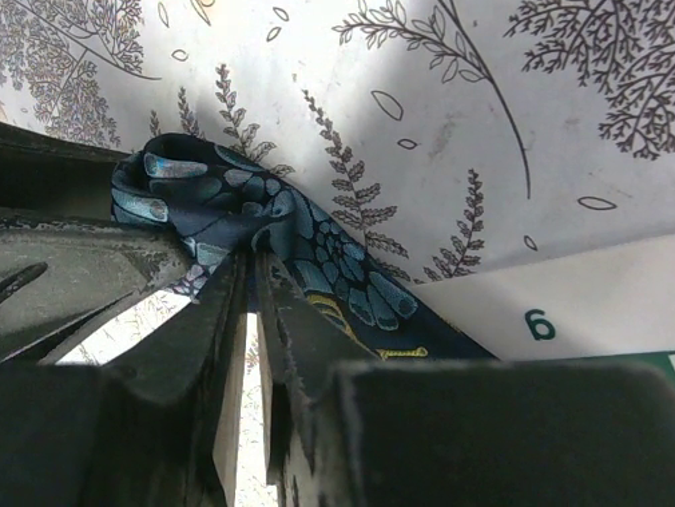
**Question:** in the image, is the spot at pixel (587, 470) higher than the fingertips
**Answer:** No.

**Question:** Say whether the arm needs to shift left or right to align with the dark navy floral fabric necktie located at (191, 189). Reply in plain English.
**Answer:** The dark navy floral fabric necktie located at (191, 189) is positioned to the gripper's left.

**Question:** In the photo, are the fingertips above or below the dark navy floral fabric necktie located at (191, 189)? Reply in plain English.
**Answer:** In the photo, the fingertips are below the dark navy floral fabric necktie located at (191, 189).

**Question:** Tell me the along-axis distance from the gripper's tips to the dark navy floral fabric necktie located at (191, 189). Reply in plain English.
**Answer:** The forward distance from the fingertips along the gripper's pointing direction to the dark navy floral fabric necktie located at (191, 189) is 1.6 cm.

